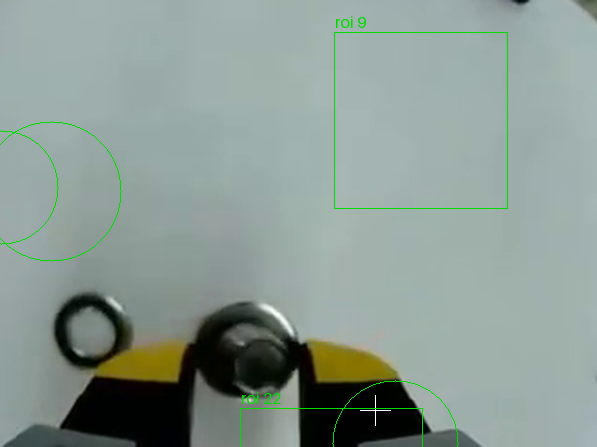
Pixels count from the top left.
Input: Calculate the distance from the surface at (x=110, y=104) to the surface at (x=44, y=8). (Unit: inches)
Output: 3.4 inches.
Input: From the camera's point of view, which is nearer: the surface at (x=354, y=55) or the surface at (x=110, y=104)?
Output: The surface at (x=110, y=104).
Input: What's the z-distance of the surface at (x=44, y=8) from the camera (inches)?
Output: 6.5 inches.
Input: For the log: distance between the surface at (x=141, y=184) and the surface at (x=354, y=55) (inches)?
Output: 5.7 inches.
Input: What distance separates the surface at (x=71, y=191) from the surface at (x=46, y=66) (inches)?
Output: 2.9 inches.
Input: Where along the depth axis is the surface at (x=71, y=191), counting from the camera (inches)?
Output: 6.1 inches.
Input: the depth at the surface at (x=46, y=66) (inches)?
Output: 6.3 inches.
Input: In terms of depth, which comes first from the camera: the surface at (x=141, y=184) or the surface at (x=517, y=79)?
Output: The surface at (x=141, y=184).
